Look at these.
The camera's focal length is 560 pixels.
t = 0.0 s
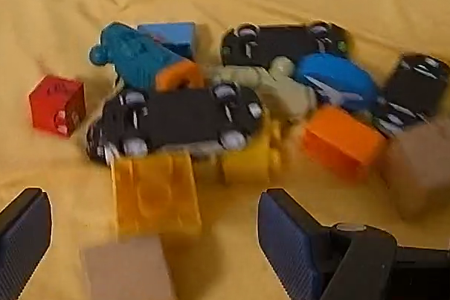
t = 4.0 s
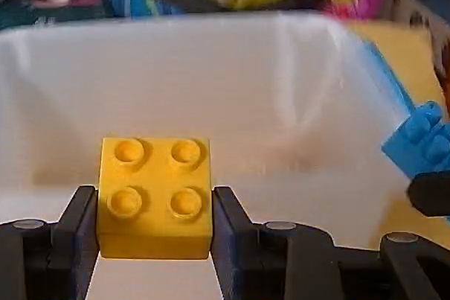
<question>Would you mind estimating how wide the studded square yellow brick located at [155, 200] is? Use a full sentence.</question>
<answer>The span of the studded square yellow brick located at [155, 200] from edge to edge is 0.028 m.</answer>
